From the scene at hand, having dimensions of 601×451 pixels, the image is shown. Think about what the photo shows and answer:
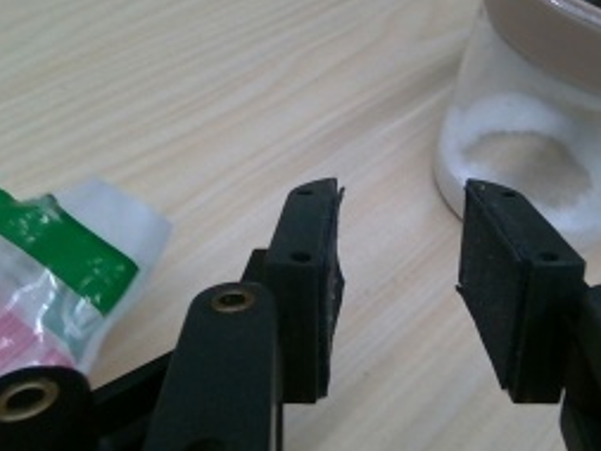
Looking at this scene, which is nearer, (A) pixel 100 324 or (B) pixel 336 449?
(A) pixel 100 324

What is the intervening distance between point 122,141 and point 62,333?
12.7cm

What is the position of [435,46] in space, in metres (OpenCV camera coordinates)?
(0.072, -0.095, 0.265)

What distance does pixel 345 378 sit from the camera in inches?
6.31

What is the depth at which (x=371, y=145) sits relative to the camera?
8.66 inches

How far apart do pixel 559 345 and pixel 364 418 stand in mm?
88

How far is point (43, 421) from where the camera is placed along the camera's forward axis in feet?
0.197

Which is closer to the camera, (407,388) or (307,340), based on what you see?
(307,340)

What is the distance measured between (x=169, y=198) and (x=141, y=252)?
9.3 centimetres

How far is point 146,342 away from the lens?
0.550 feet

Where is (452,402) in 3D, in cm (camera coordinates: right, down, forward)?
(4.7, 5.5, 15.5)

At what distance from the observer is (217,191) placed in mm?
205

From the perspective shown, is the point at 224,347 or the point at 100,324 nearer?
the point at 224,347

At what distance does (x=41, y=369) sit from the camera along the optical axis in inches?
2.68

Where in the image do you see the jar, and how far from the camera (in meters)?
[597, 91], 0.140 meters

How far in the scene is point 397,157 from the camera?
0.216 meters

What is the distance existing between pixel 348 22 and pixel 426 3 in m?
0.053

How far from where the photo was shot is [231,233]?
193 mm
